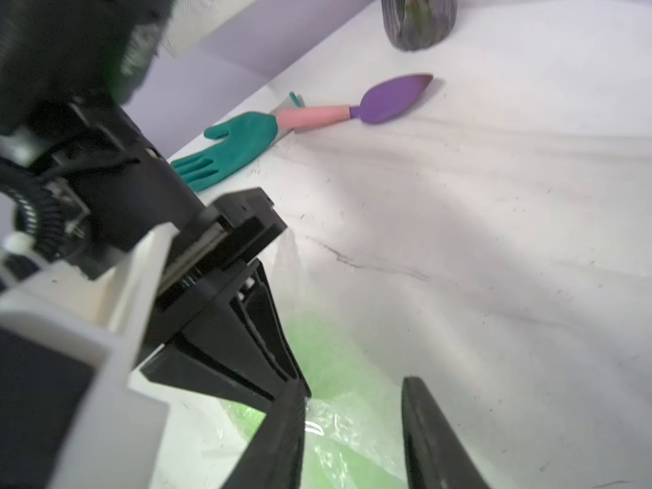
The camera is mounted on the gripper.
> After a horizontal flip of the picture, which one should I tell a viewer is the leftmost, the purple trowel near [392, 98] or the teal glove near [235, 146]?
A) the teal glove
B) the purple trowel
B
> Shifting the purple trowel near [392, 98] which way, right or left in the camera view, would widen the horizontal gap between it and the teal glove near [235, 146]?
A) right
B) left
A
